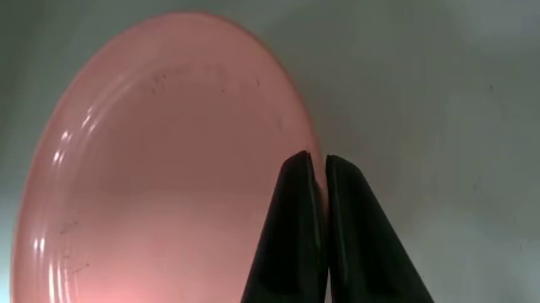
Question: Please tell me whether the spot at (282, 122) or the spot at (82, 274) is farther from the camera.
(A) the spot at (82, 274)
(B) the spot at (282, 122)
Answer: A

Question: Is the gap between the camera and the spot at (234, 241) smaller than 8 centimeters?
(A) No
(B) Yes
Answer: A

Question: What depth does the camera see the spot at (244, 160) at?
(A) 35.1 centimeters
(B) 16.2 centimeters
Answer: B

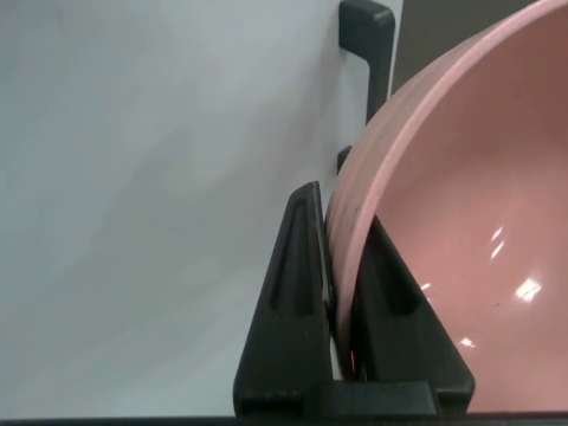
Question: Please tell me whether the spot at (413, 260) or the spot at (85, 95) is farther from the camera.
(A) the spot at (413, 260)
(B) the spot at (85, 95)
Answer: A

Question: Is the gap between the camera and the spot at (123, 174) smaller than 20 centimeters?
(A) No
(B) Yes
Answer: B

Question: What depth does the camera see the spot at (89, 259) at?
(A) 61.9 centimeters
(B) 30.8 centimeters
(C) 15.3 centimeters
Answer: C

